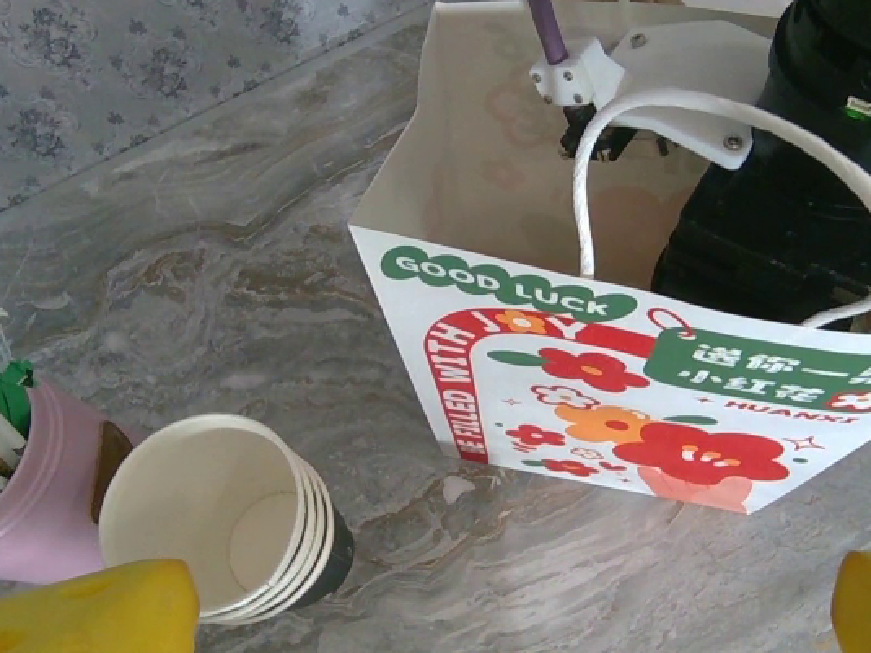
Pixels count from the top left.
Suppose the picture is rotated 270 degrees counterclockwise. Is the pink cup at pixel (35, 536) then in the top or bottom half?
Top.
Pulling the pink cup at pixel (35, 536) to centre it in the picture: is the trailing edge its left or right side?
Left.
